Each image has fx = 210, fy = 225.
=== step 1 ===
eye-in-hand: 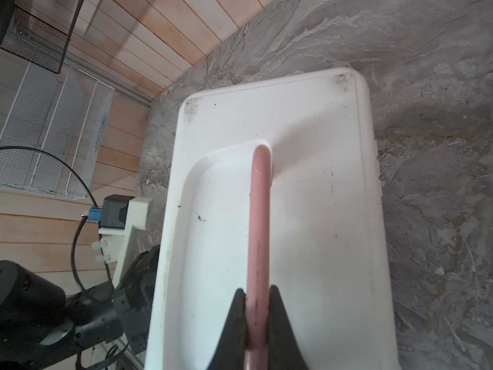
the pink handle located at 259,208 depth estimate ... 9.0cm
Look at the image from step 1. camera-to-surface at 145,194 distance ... 64.1cm
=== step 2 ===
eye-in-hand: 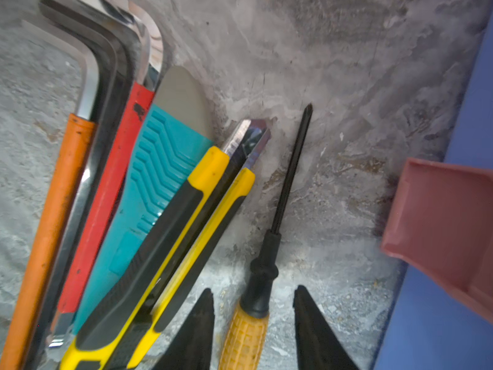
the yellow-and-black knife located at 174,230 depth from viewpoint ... 8.8cm
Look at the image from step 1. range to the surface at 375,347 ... 8.6cm
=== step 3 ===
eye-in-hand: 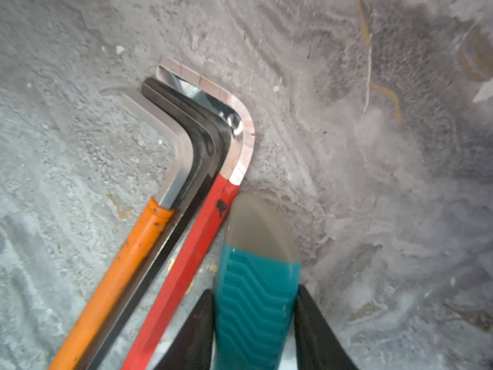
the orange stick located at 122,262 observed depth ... 9.2cm
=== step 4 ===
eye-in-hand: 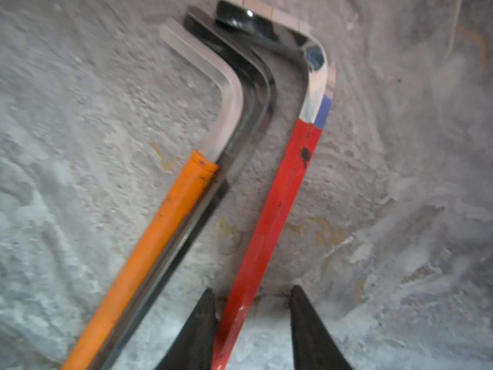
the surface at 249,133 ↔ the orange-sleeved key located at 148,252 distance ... 6.6cm
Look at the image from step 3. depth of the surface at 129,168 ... 9.8cm
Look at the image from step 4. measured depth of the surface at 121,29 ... 8.2cm
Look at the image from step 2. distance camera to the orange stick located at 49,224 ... 11.2cm
